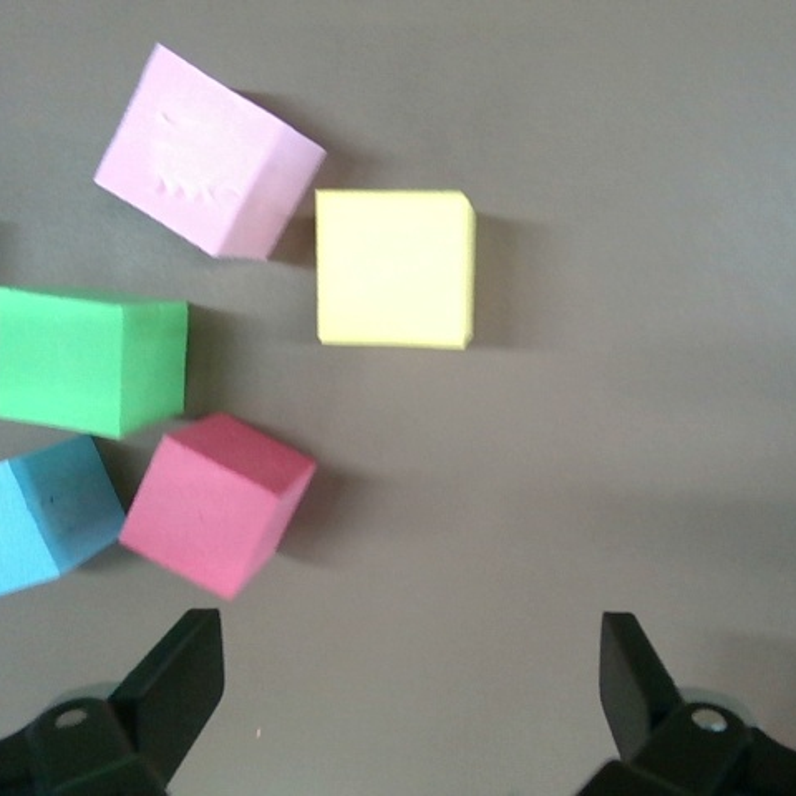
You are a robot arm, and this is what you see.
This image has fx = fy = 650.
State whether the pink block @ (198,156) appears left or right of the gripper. Left
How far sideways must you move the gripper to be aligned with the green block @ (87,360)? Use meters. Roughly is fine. Left: 0.15 meters
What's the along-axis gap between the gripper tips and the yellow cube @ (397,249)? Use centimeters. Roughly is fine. 11 centimeters
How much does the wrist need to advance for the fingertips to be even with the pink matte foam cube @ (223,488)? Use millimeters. 127 millimeters
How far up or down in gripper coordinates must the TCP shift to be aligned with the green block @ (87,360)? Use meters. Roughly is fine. Up: 0.07 meters
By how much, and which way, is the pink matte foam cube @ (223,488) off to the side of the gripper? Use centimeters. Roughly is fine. Left: 9 centimeters
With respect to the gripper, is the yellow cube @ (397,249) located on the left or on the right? Left
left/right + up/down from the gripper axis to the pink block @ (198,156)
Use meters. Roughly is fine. Left: 0.09 meters and up: 0.16 meters
